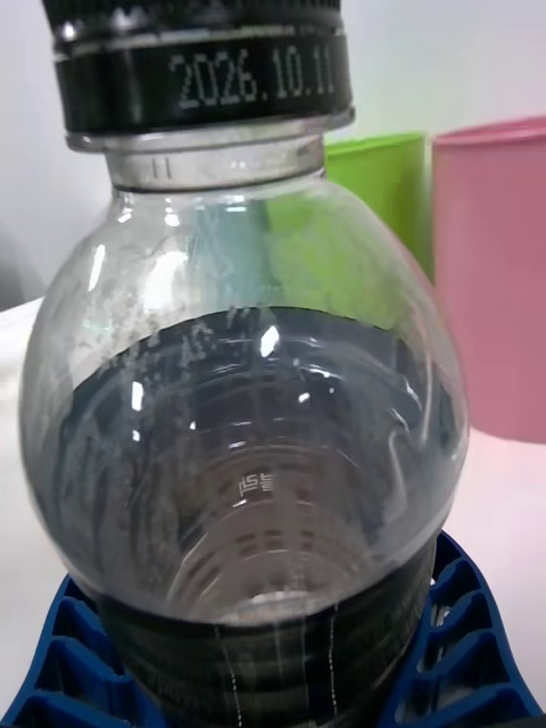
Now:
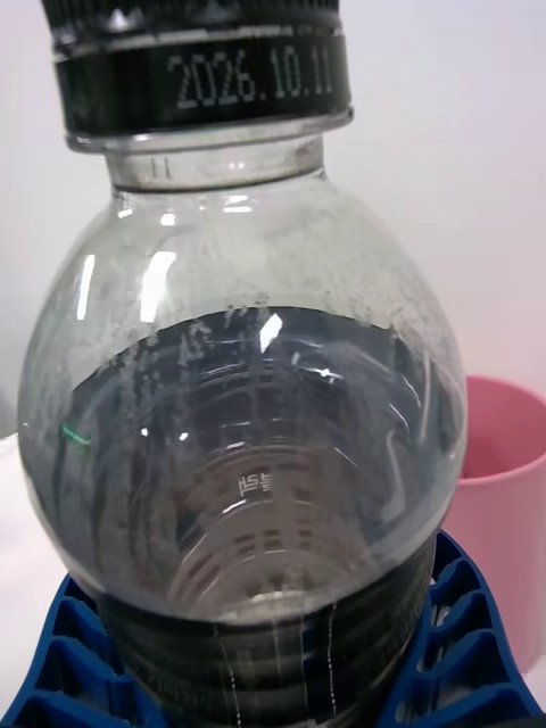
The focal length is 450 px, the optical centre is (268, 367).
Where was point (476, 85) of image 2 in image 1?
out of view
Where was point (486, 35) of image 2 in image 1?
out of view
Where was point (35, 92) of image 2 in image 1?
out of view
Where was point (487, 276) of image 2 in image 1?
out of view
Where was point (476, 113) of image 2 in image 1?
out of view
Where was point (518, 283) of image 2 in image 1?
out of view
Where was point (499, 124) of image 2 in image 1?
out of view
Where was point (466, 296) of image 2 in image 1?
out of view
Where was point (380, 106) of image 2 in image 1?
out of view
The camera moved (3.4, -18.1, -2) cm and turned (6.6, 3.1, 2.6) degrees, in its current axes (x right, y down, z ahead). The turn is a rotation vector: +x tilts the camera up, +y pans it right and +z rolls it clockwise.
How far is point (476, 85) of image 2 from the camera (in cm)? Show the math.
In image 1: out of view, so can't triangulate
Estimated depth ≈ 35.7 cm
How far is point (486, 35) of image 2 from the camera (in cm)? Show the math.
In image 1: out of view, so can't triangulate
Estimated depth ≈ 34.2 cm
